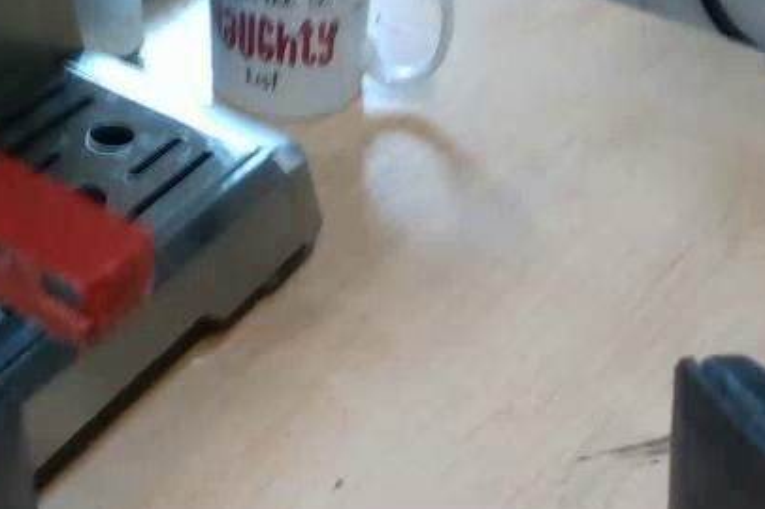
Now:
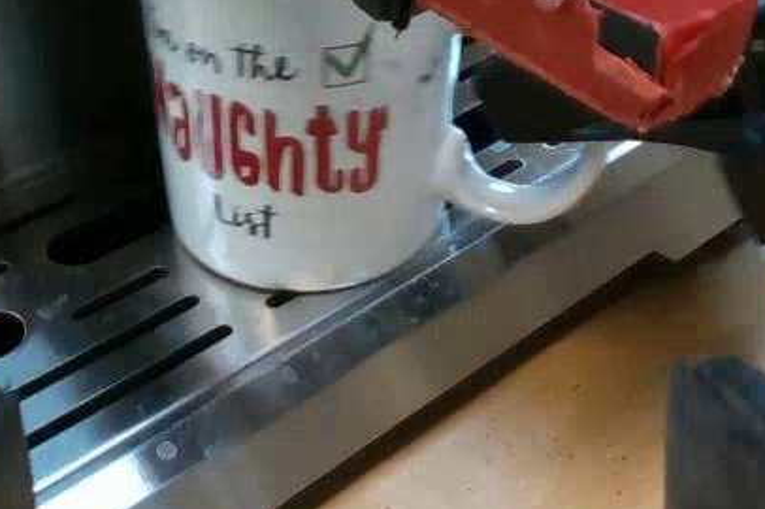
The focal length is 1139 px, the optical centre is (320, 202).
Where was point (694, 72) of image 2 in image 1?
[112, 303]
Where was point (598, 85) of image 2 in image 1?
[45, 318]
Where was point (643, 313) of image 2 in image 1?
[205, 364]
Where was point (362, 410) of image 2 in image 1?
out of view
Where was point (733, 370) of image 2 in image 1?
on the gripper
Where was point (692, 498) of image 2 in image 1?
on the gripper
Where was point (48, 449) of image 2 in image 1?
out of view
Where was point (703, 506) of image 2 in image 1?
on the gripper
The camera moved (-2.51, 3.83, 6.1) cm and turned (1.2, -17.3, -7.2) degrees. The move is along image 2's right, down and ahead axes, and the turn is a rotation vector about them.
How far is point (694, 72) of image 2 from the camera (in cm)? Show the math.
Match in image 1: (112, 303)
Lens distortion: small
With the camera's turn undone = (112, 303) rotated by (-1.2, 17.3, 7.2) degrees = (445, 321)
Disparity in x = 445 - 694 = -249 px
Pixels from centre = 445 - 320 = 125 px
Depth = (focal length · move right - pixels from centre · move ahead) / disparity = (1139 · (-2.51) - 125 · 6.1) / (-249) = (-2858.89 - 762.5) / (-249) = -3621.39 / (-249) = 14.5 cm
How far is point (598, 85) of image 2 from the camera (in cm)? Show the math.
Match in image 1: (45, 318)
Lens distortion: small
With the camera's turn undone = (45, 318) rotated by (-1.2, 17.3, 7.2) degrees = (380, 326)
Disparity in y = 326 - 85 = 241 px
Pixels from centre = 326 - 202 = 124 px
Depth = (focal length · move down - pixels from centre · move ahead) / disparity = (1139 · 3.83 - 124 · 6.1) / 241 = (4362.37 - 756.4) / 241 = 3605.97 / 241 = 15.0 cm
